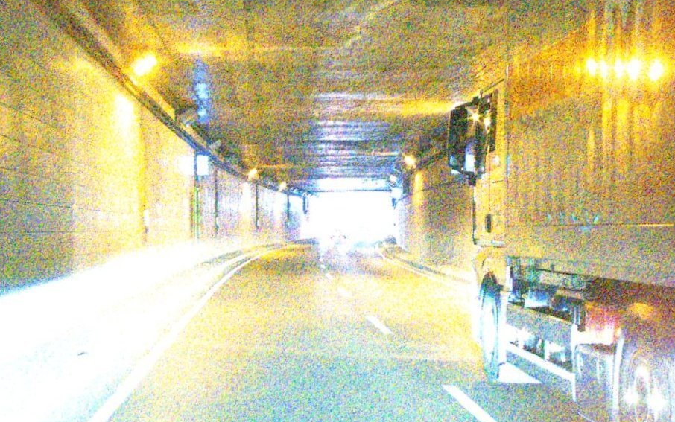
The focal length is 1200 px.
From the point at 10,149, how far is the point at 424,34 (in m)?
10.4

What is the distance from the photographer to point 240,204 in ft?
209

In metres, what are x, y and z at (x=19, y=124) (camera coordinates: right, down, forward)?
(-3.26, -0.84, 12.24)

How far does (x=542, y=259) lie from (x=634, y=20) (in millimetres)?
2990

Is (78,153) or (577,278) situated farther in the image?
(78,153)

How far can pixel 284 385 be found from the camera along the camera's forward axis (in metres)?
11.5

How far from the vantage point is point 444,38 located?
21200 mm

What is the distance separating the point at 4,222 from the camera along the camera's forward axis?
1145 cm

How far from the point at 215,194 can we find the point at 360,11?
102 ft

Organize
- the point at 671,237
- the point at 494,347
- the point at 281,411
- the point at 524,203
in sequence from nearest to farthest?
1. the point at 671,237
2. the point at 281,411
3. the point at 524,203
4. the point at 494,347

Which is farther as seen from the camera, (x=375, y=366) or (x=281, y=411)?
(x=375, y=366)

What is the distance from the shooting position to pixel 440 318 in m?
20.5

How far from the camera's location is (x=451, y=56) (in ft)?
77.3

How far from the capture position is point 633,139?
7.58 m

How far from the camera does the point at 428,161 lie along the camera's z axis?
5086 cm

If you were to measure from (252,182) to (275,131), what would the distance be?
98.6 feet

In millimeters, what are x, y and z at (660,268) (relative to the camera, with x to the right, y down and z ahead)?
(1895, 320, 7131)

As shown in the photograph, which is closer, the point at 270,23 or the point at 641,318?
the point at 641,318

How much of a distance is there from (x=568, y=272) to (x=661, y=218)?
2483 mm

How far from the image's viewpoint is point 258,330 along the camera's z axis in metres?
17.3

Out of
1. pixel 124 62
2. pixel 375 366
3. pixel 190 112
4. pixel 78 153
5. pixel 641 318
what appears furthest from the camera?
pixel 190 112

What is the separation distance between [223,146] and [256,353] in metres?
31.9

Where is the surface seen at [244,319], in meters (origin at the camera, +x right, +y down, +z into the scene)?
(-1.50, 1.67, 19.36)
